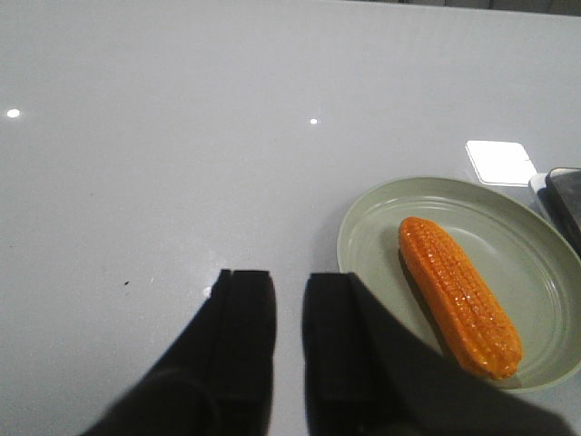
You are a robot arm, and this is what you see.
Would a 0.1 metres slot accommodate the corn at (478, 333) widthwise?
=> Yes.
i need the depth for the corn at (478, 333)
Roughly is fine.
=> Depth: 30 centimetres.
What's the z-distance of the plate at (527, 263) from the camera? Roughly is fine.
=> Maybe 38 centimetres.
